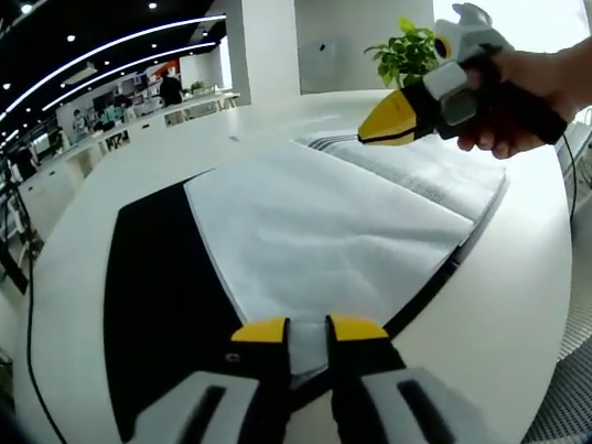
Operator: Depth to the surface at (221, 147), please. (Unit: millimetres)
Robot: 430 mm
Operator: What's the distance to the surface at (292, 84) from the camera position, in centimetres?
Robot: 267.3 cm
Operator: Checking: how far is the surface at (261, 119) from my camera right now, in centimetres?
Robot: 61.9 cm
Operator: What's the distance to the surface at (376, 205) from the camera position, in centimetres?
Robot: 19.8 cm
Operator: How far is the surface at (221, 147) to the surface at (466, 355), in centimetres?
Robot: 47.7 cm
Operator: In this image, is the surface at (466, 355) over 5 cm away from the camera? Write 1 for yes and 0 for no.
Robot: 1
